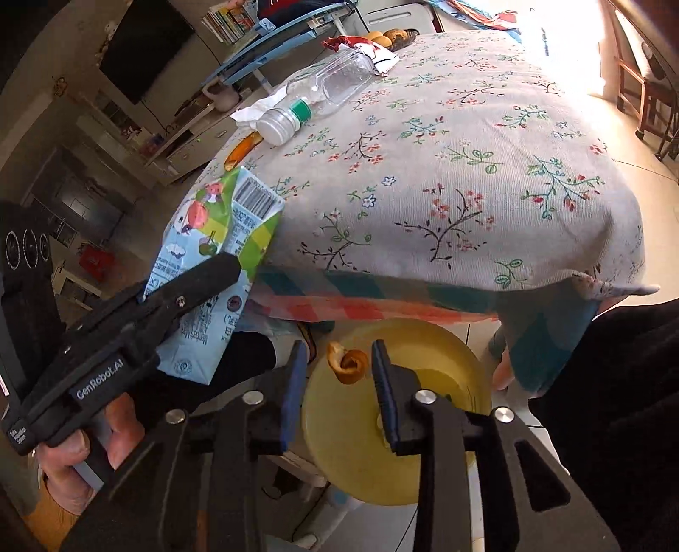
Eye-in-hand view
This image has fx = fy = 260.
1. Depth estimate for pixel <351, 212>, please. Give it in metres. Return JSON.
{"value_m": 0.156}
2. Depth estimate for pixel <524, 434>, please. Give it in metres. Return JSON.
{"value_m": 0.052}
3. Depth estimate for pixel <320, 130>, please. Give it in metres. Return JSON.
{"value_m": 0.239}
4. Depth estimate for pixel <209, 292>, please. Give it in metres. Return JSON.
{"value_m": 0.118}
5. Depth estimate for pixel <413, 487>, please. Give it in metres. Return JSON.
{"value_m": 0.232}
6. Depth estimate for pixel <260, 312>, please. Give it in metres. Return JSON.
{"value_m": 0.472}
